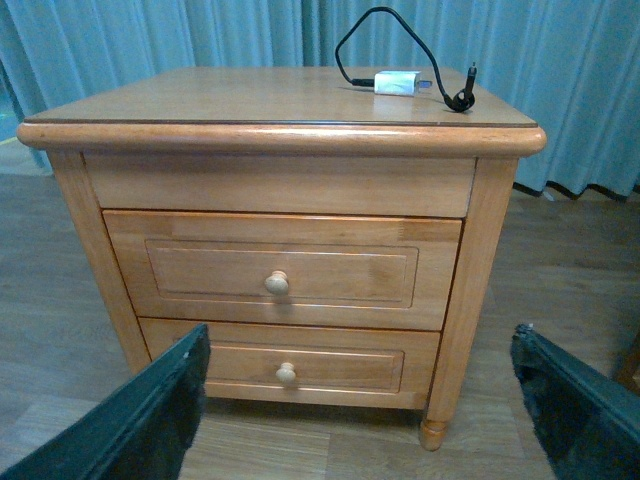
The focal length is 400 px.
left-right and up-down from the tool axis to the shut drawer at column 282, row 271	Left 5 cm / down 17 cm.
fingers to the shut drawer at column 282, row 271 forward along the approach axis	29 cm.
